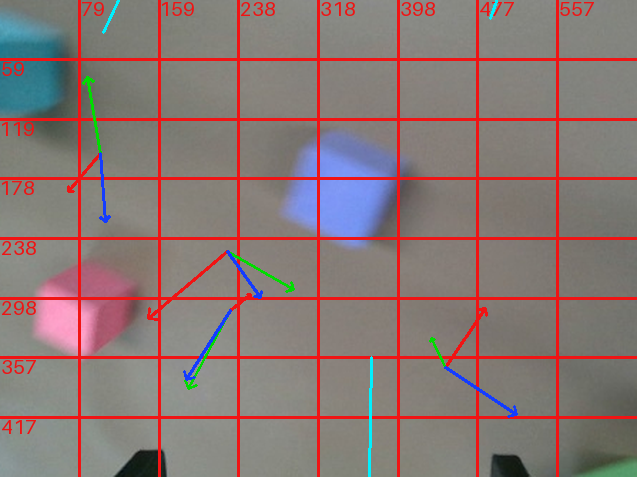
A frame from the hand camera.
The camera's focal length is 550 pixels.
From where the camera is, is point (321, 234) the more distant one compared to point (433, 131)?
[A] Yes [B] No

[A] Yes

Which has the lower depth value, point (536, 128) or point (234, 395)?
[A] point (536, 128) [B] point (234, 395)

[A] point (536, 128)

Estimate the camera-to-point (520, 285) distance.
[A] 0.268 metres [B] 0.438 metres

[B] 0.438 metres

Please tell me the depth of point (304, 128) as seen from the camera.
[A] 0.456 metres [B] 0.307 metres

[A] 0.456 metres

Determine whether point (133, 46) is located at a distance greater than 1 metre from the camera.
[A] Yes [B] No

[B] No

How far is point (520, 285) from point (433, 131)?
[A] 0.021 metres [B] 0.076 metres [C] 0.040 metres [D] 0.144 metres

[D] 0.144 metres

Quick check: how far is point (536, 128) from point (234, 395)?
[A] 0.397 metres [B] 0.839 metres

[A] 0.397 metres

